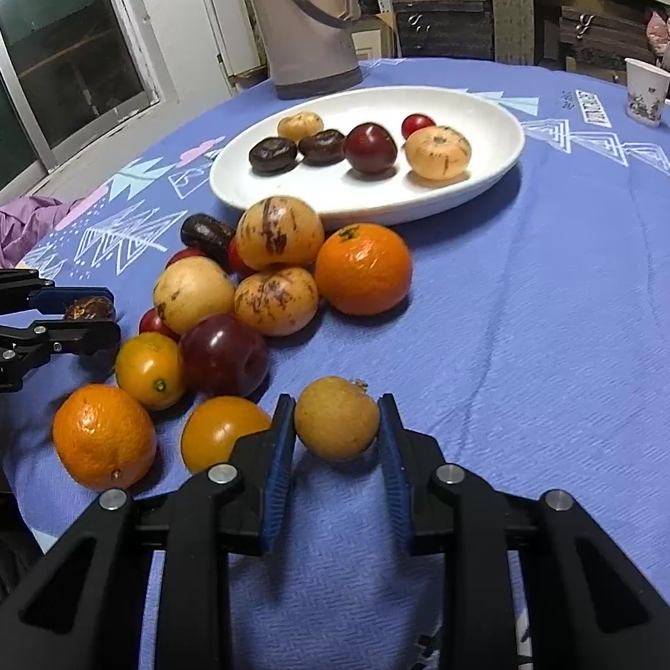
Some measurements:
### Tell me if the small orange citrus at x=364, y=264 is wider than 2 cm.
yes

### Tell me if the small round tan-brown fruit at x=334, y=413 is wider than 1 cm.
yes

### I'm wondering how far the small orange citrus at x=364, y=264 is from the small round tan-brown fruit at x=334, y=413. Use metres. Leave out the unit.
0.073

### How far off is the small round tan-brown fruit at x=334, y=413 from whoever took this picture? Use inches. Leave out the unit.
4.2

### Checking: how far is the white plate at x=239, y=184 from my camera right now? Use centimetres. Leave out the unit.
28.4

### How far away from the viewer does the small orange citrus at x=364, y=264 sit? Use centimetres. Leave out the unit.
15.7

